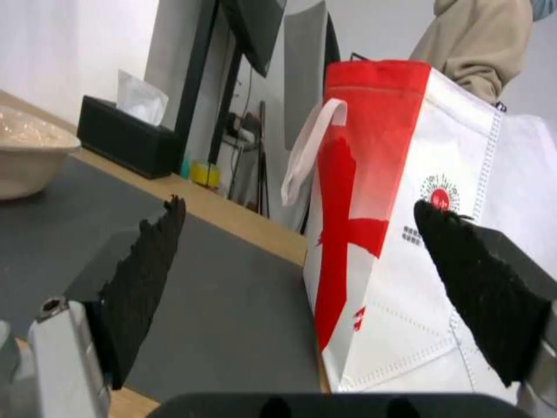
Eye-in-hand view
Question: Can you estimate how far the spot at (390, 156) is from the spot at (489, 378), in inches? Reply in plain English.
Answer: The spot at (390, 156) lies at a distance from the spot at (489, 378) of about 8.7in.

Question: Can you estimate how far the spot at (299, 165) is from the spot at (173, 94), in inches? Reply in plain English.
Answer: The spot at (299, 165) lies at a distance from the spot at (173, 94) of about 32.3in.

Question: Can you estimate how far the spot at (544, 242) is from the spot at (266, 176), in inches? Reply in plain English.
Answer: The spot at (544, 242) lies at a distance from the spot at (266, 176) of about 109.1in.

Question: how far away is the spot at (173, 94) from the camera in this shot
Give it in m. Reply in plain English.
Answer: Measured from the camera, the spot at (173, 94) is 1.034m away.

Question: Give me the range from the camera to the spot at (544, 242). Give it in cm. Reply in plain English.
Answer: The z-distance from the camera to the spot at (544, 242) is 28.8cm.

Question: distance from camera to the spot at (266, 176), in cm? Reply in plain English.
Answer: The estimated depth of the spot at (266, 176) from the camera is 301.6cm.

